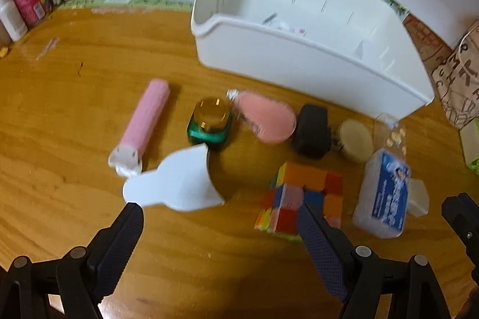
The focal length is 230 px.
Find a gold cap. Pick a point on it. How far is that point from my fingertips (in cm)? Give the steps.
Where the fingertips would meet: at (217, 203), depth ≈ 13.1 cm
Gold cap: at (212, 111), depth ≈ 19.1 cm
Forward = object depth - fingertip depth = 19.1 - 13.1 = 6.0 cm
Right of the fingertips ≈ -0.5 cm
Down from the fingertips ≈ -6.4 cm
Straight-line distance = √(forward² + right² + down²) = √(6.0² + (-0.5)² + (-6.4)²) = 8.8 cm
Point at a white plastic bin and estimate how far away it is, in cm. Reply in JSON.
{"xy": [377, 59], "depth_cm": 23.7}
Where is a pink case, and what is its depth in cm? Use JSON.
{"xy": [142, 123], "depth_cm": 20.3}
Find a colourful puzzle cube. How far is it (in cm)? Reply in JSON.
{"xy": [295, 185], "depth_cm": 15.8}
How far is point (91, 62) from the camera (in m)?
0.26
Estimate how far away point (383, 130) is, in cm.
22.4
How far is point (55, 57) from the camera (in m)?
0.27
